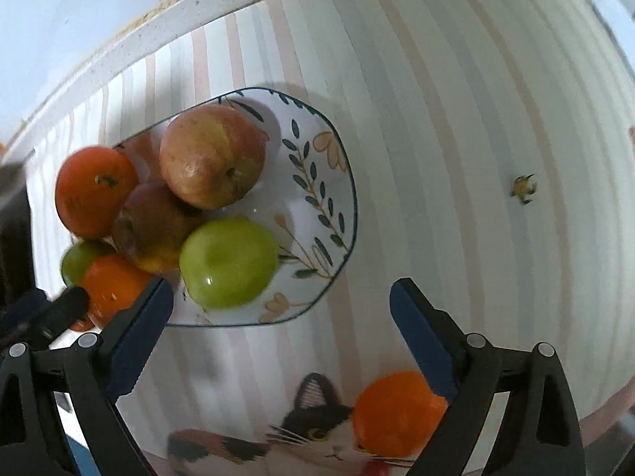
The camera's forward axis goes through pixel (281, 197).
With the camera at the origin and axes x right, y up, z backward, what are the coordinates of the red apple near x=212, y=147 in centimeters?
(-3.6, 2.9, -14.8)
